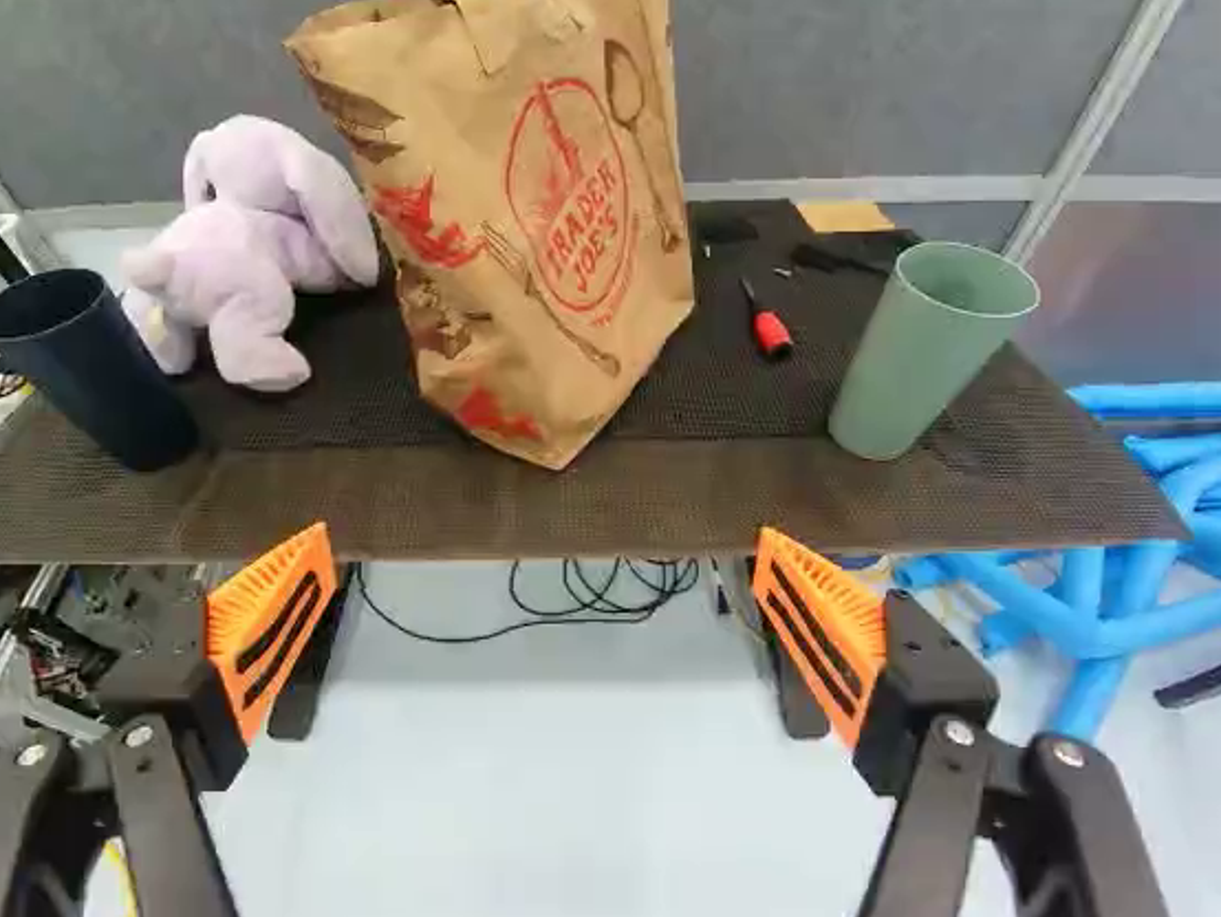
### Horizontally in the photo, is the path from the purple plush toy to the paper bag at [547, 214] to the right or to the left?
right

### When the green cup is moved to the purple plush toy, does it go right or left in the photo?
left

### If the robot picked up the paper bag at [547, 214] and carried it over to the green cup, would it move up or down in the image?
down

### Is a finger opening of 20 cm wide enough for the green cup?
yes

